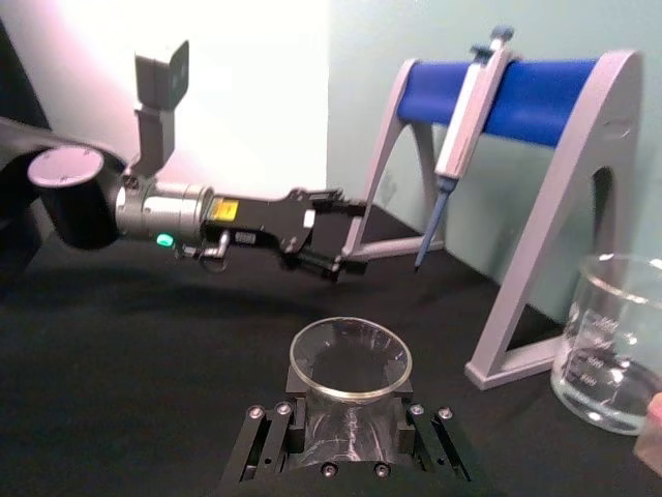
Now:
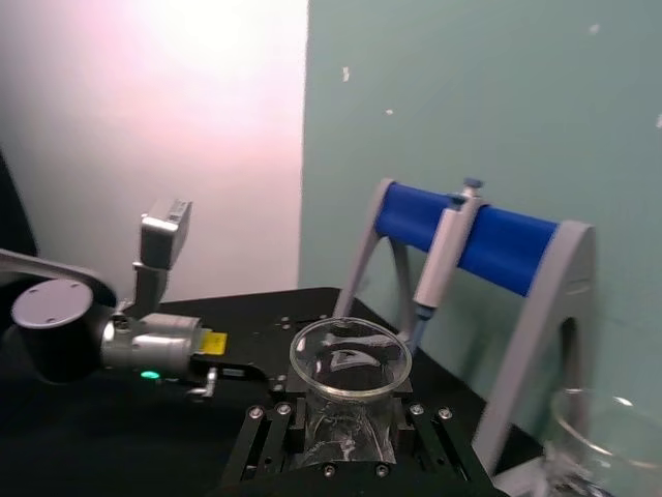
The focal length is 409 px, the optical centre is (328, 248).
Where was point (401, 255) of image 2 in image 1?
[427, 145]
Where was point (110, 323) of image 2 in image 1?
[122, 188]
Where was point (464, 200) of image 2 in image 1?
[491, 53]
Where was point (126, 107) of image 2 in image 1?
[142, 16]
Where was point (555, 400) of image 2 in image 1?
[584, 264]
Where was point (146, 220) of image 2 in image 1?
[139, 53]
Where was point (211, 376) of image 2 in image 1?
[223, 239]
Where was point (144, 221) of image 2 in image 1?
[137, 54]
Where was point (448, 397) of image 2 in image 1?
[472, 288]
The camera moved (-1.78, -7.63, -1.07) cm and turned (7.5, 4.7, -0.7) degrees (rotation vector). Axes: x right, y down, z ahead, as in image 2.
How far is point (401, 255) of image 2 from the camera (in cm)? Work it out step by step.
In image 1: (427, 145)
Lens distortion: small
Corrected for the turn = (427, 145) rotated by (-7.5, -4.7, 0.7) degrees = (391, 203)
Parallax in y = 203 - 255 = -52 px
Pixels from centre = 203 - 248 = -45 px
Depth = (focal length * move down - pixels from centre * move ahead) / parallax = (409 * (-7.63) - (-45) * (-1.07)) / (-52) = (-3120.67 - 48.15) / (-52) = -3168.82 / (-52) = 60.9 cm
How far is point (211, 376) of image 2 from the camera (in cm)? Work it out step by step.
In image 1: (223, 239)
Lens distortion: small
Corrected for the turn = (223, 239) rotated by (-7.5, -4.7, 0.7) degrees = (185, 292)
Parallax in y = 292 - 376 = -84 px
Pixels from centre = 292 - 248 = 44 px
Depth = (focal length * move down - pixels from centre * move ahead) / parallax = (409 * (-7.63) - 44 * (-1.07)) / (-84) = (-3120.67 - (-47.08)) / (-84) = -3073.59 / (-84) = 36.6 cm
